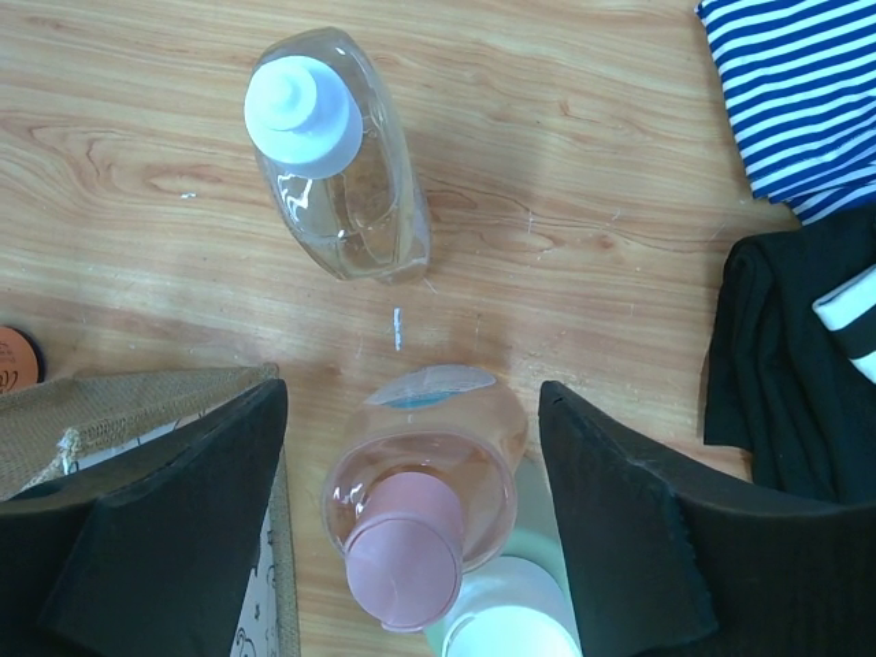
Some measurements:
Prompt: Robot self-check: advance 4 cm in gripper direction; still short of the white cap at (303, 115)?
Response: Yes.

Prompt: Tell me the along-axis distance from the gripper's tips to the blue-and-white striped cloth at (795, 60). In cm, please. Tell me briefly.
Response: About 21.7 cm along the axis.

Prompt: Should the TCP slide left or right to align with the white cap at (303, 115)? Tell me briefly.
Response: Easy: left.

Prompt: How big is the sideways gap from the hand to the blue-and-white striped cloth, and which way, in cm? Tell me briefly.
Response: 20.5 cm to the right, more or less.

